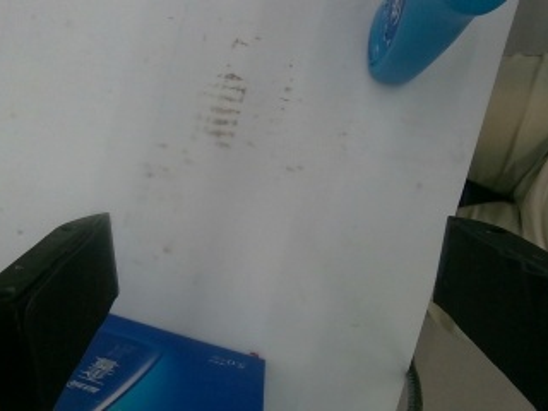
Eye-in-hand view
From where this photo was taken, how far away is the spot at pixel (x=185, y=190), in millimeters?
360 millimeters.

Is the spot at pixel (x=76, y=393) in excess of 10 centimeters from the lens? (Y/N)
Y.

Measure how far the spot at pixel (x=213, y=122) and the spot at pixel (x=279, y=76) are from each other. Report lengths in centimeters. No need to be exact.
8 centimeters.

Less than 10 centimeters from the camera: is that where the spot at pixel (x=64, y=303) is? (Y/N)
Y.

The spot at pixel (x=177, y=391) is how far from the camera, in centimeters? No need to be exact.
26 centimeters.

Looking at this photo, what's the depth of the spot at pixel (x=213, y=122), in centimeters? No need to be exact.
36 centimeters.

